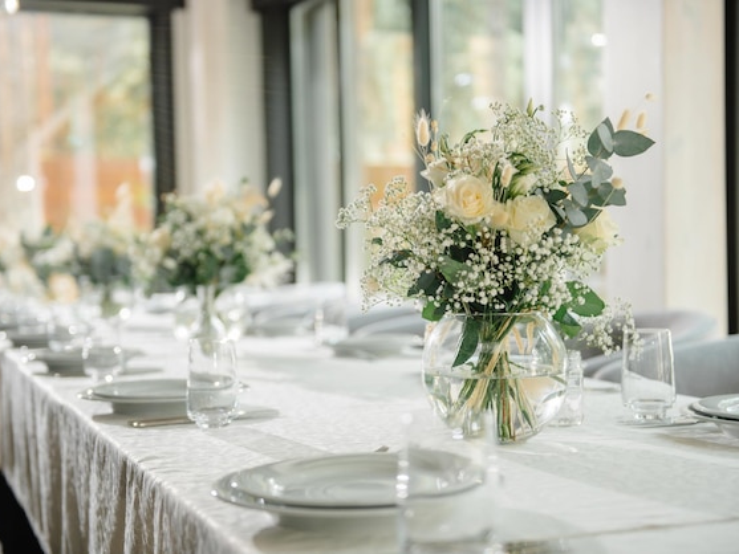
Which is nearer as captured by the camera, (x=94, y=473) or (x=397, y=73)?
(x=94, y=473)

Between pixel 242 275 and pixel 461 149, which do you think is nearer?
pixel 461 149

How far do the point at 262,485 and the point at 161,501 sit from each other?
0.22 m

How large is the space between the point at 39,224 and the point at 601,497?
26.5 ft

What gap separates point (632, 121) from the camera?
14.5ft

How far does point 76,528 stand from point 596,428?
103 centimetres

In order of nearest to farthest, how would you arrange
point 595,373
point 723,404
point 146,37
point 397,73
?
point 723,404 → point 595,373 → point 397,73 → point 146,37

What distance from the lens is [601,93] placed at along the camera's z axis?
518cm

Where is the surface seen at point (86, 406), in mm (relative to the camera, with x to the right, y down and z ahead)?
(-559, 256, 2184)

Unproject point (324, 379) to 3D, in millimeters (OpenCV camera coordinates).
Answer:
(-105, 240, 2585)

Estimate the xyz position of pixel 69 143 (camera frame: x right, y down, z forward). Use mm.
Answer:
(-2401, -1068, 8843)

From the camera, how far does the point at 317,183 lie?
824 centimetres

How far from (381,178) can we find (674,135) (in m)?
3.30

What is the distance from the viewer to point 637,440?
169cm

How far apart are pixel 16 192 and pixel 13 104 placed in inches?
27.6

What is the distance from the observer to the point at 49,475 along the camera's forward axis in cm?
242

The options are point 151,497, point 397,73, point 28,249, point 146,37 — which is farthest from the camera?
point 146,37

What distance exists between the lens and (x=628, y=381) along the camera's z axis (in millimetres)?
1896

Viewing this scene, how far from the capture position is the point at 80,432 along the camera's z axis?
2.04 metres

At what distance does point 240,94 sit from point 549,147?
6973 mm

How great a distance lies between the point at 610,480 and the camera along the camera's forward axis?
141cm

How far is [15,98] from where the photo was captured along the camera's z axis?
8675 millimetres

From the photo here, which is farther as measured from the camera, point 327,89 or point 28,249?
point 327,89
